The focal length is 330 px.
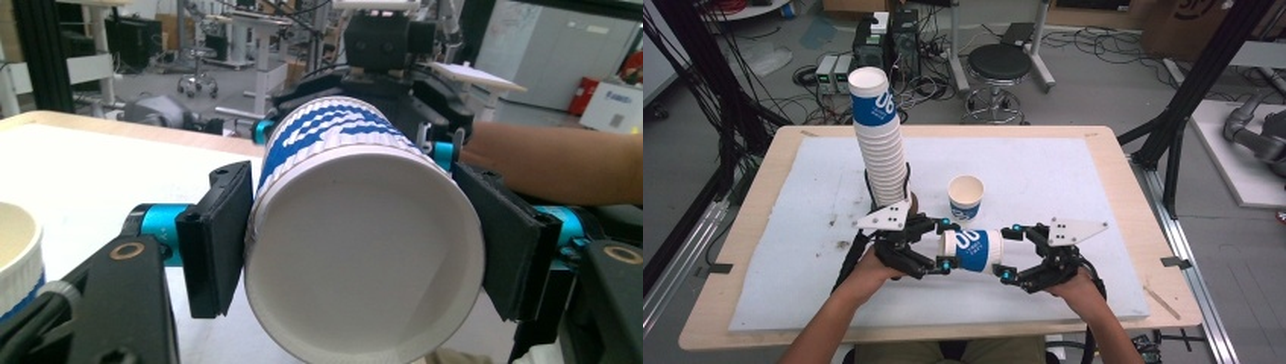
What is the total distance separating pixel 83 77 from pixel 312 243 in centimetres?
252.9

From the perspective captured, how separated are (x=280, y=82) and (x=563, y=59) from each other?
4.017 meters

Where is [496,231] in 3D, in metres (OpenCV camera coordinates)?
(0.041, 0.012, 0.077)

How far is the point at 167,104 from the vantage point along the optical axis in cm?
185.5

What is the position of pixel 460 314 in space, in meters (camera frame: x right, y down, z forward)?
(0.034, 0.033, 0.080)

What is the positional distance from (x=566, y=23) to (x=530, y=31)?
1.359 feet

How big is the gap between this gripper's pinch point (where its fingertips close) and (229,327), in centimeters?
16.6

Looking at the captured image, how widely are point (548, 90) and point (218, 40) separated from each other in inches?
184.83

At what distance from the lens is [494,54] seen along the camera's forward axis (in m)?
4.866

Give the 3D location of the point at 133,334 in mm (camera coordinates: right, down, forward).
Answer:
(-27, 22, 46)

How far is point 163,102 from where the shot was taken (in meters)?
1.858

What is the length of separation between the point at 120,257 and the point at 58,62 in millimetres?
1371

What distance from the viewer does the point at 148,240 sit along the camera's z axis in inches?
2.65

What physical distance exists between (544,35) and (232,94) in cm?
424.8

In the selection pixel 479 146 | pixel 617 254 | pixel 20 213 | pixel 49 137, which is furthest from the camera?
pixel 49 137

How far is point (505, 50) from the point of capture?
4.755 meters

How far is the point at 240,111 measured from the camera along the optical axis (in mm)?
2789

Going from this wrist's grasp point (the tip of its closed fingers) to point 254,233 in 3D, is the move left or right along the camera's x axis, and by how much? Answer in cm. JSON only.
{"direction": "left", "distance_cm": 2.7}

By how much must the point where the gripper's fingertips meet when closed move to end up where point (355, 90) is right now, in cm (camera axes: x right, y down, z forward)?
(1.3, -6.8, 11.1)

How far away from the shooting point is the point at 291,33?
1.421 meters

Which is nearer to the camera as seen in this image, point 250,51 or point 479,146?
point 479,146

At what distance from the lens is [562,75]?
4.557 metres

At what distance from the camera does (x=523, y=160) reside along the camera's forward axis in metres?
0.313

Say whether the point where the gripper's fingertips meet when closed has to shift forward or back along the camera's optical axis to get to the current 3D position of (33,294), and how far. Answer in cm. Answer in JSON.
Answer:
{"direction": "forward", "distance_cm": 4.1}

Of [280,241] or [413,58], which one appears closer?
[280,241]

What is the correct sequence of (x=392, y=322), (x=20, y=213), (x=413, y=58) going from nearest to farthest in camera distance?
(x=392, y=322)
(x=20, y=213)
(x=413, y=58)

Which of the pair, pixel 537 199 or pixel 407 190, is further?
pixel 537 199
